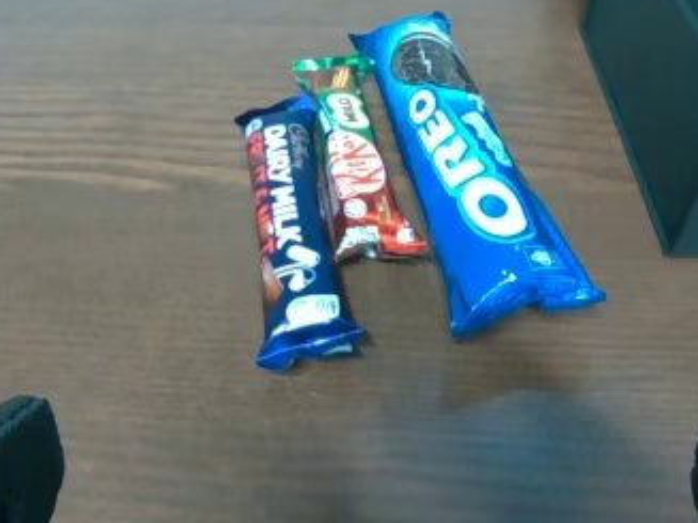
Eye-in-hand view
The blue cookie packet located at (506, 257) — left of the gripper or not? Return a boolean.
false
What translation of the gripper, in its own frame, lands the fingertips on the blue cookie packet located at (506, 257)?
right: 2.0in, then down: 2.4in, then forward: 5.8in
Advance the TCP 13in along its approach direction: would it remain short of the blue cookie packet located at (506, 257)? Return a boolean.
false
